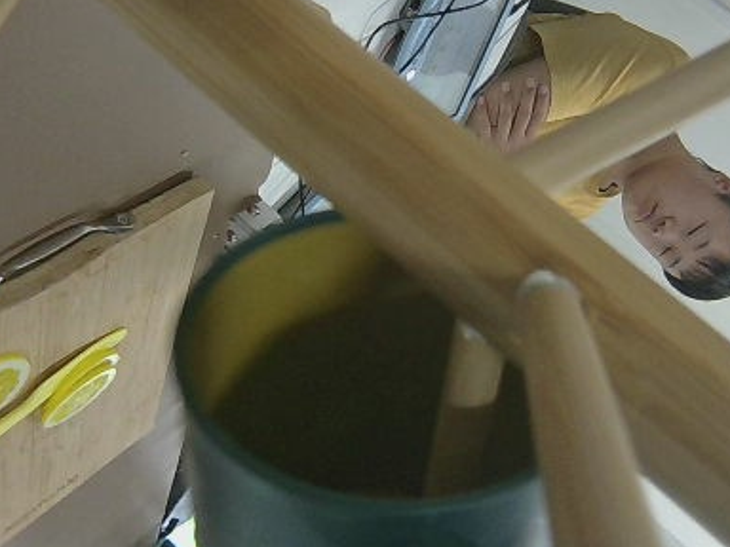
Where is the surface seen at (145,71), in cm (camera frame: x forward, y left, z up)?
(44.9, 11.3, 10.4)

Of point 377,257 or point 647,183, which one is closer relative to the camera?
point 377,257

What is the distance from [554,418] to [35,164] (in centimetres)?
38.4

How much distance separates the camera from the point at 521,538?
0.431 feet

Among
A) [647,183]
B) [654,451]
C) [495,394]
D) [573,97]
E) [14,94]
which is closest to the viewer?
[654,451]

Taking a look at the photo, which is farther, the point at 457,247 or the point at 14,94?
the point at 14,94

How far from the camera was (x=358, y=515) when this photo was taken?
0.12 m

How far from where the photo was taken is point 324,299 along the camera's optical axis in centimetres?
17.3

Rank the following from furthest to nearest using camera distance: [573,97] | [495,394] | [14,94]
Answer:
[573,97] > [14,94] > [495,394]

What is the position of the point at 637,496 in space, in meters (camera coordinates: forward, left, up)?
(0.095, -0.029, -0.024)

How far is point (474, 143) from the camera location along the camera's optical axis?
0.469 feet

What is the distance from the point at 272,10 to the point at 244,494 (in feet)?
0.26

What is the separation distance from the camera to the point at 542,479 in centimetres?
10.3

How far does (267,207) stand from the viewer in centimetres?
66.1

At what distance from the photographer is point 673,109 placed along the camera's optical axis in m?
0.15

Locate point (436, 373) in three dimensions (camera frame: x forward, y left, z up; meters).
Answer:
(0.183, -0.015, -0.020)

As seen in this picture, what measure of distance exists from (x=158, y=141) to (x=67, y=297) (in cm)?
10.5

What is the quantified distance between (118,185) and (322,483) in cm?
35.2

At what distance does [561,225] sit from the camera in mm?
137

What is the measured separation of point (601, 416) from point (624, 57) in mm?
1372

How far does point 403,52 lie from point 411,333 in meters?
0.78

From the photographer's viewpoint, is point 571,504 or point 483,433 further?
point 483,433

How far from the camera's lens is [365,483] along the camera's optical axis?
19.5 cm
